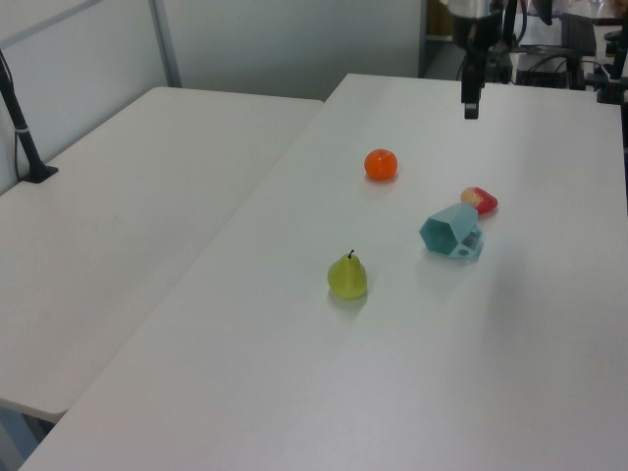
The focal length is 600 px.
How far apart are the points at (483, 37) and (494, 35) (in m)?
0.02
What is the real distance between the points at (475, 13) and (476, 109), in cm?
16.0
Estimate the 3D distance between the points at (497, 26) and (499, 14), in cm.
1.7
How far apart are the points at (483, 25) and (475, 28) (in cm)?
1.3
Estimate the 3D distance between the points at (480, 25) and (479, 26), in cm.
0.2
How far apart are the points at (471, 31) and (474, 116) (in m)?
0.14
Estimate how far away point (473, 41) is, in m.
0.90
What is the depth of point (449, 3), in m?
0.88
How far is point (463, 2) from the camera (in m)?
0.86
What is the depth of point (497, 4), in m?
0.85
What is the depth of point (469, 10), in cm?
86.2
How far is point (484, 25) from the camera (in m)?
0.88
